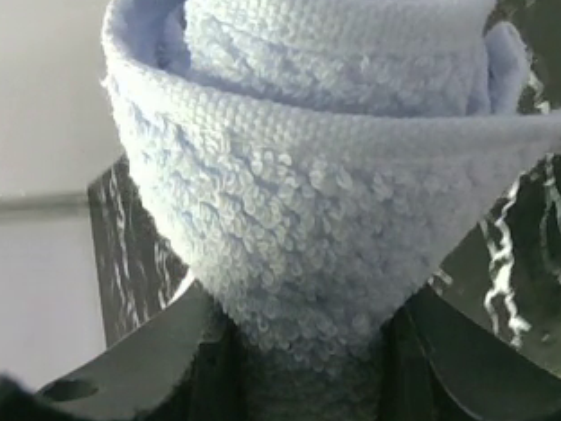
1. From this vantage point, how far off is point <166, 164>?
Point <166, 164> sits about 0.10 m away.
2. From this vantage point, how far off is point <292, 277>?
Point <292, 277> sits about 0.10 m away.
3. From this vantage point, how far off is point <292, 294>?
Point <292, 294> sits about 0.10 m away.
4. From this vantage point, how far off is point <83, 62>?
Point <83, 62> sits about 0.62 m away.
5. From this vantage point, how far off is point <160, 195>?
Point <160, 195> sits about 0.10 m away.
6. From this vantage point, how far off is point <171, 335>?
Point <171, 335> sits about 0.09 m away.
